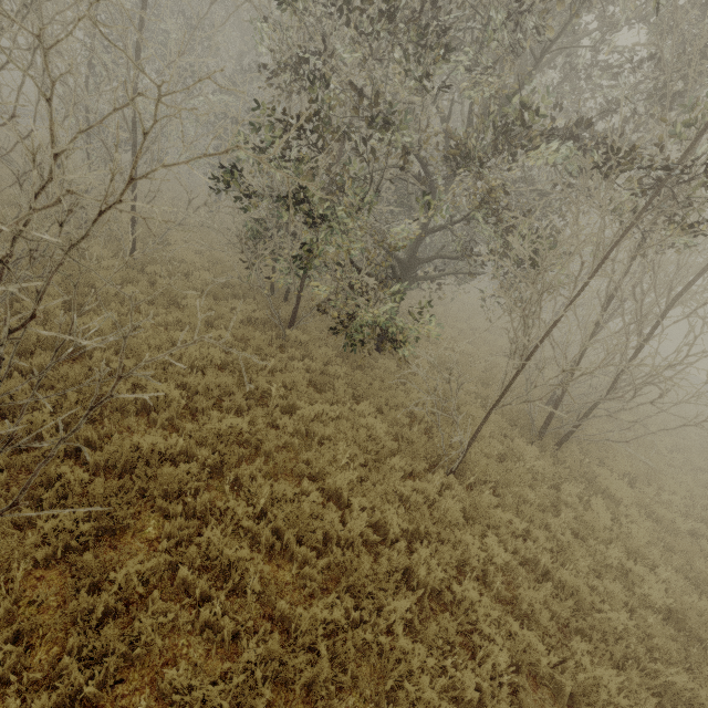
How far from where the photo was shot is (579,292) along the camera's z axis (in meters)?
5.80

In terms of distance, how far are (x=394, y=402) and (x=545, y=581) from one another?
450cm

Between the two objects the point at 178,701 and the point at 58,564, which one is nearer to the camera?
the point at 178,701

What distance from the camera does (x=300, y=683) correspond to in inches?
139

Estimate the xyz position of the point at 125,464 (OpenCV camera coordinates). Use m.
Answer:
(-3.30, 1.59, 5.11)

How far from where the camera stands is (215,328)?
9320 millimetres

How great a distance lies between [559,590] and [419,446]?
3102 millimetres

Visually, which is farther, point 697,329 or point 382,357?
point 697,329

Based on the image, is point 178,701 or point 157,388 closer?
point 178,701

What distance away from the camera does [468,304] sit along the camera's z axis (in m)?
22.2

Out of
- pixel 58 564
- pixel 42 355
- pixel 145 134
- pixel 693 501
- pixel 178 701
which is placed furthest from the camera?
pixel 693 501

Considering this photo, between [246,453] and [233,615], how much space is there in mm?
2464

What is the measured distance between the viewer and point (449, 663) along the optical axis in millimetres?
4125

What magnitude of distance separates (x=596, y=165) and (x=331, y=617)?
278 inches

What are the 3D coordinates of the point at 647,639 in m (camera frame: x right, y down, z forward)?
(4.43, 4.32, 5.34)

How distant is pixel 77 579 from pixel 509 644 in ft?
17.2

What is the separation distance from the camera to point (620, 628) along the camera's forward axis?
519cm

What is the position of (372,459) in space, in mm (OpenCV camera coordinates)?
(359, 2077, 6961)

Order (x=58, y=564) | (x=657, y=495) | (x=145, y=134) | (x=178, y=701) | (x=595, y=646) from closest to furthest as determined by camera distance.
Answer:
1. (x=145, y=134)
2. (x=178, y=701)
3. (x=58, y=564)
4. (x=595, y=646)
5. (x=657, y=495)

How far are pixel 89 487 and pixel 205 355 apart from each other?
12.9 feet

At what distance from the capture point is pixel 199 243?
14.0 m

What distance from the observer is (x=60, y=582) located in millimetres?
3822

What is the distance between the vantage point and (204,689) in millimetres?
3107
